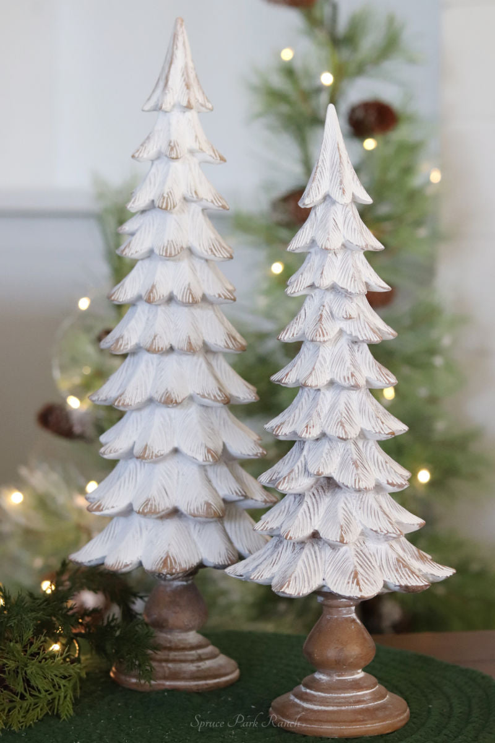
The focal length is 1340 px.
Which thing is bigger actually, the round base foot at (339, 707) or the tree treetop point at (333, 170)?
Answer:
round base foot
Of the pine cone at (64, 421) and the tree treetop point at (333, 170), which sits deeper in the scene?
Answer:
pine cone
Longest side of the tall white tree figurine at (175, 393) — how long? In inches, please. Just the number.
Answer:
16.0
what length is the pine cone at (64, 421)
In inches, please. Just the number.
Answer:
2.0
